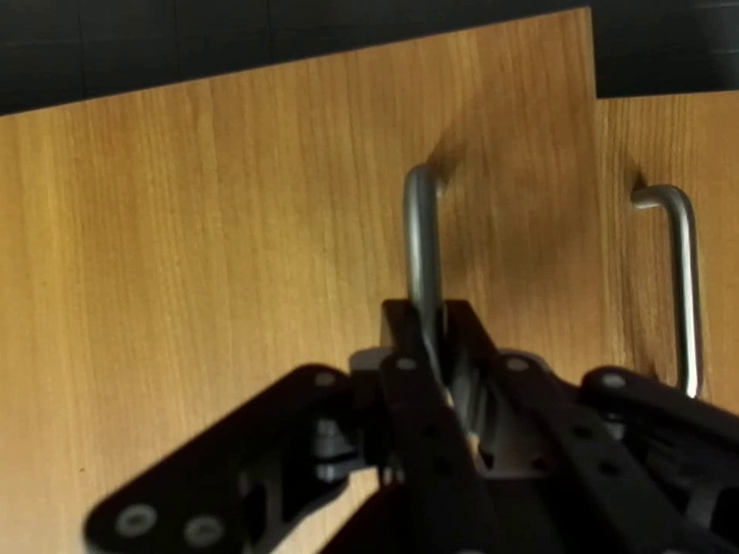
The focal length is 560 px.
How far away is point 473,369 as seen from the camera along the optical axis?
5.49 inches

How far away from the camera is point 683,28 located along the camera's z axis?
0.633 m

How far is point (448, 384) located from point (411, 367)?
39 mm

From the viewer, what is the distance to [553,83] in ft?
0.610

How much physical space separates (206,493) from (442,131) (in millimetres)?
146

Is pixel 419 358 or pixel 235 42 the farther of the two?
pixel 235 42

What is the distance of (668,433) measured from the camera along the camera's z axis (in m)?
0.110

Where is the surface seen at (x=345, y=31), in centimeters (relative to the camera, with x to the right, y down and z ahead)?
(-2.6, -26.1, 60.1)

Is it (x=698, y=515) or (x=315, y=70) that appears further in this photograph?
(x=315, y=70)

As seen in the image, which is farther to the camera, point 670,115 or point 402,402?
point 670,115

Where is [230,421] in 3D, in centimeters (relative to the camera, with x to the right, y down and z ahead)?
(-2.6, 2.7, 10.3)

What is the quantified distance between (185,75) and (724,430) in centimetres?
59.6

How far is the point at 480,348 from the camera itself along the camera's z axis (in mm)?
140

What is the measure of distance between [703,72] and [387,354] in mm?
653

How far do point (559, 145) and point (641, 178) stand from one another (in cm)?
12.7

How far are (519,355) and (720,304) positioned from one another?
21.3 centimetres

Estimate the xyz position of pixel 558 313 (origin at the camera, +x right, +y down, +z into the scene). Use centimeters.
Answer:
(6.3, 1.2, 19.4)

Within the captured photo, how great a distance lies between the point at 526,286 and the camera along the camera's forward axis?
195 millimetres

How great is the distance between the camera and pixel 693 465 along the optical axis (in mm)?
109

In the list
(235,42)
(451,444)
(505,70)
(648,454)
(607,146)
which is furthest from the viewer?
(235,42)

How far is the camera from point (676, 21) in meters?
0.632

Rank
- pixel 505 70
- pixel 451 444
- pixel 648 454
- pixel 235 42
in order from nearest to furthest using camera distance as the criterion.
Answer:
1. pixel 451 444
2. pixel 648 454
3. pixel 505 70
4. pixel 235 42

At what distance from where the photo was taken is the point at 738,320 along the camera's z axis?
0.966 ft
